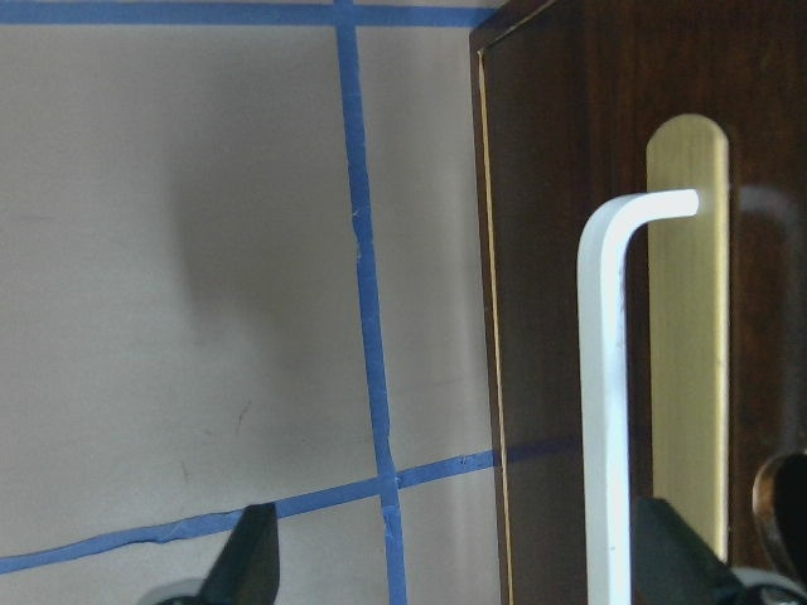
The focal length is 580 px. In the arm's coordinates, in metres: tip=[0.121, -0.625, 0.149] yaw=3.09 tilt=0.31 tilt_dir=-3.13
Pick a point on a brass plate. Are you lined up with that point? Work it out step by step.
Brass plate: pixel (690, 316)
Spot straight below the gripper: (344, 389)
Error right in the picture ≈ 0.070 m
Error up in the picture ≈ 0.052 m
Picture right, in the arm's axes = (cos(yaw), sin(yaw)) = (cos(3.09), sin(3.09)) = (-0.999, 0.052)
Picture up, in the arm's axes = (-sin(yaw), cos(yaw)) = (-0.052, -0.999)
Move = error right × picture right + error up × picture up = 0.070 × (-0.999, 0.052) + 0.052 × (-0.052, -0.999) = (-0.073, -0.048) m
Target = tip + move = (0.121, -0.625) + (-0.073, -0.048) = (0.048, -0.673) m
Length of the move = √((-0.073)² + (-0.048)²) = 0.087 m
Lined up (within 0.02 m)? 0.087 ≥ 0.02, so no
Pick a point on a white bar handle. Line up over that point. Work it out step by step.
White bar handle: pixel (604, 380)
Spot straight below the gripper: (344, 389)
Error right in the picture ≈ 0.042 m
Error up in the picture ≈ 0.035 m
Picture right, in the arm's axes = (cos(yaw), sin(yaw)) = (cos(3.09), sin(3.09)) = (-0.999, 0.052)
Picture up, in the arm's axes = (-sin(yaw), cos(yaw)) = (-0.052, -0.999)
Move = error right × picture right + error up × picture up = 0.042 × (-0.999, 0.052) + 0.035 × (-0.052, -0.999) = (-0.044, -0.033) m
Target = tip + move = (0.121, -0.625) + (-0.044, -0.033) = (0.077, -0.658) m
Length of the move = √((-0.044)² + (-0.033)²) = 0.055 m
Lined up already (within 0.02 m)? 0.055 ≥ 0.02, so no
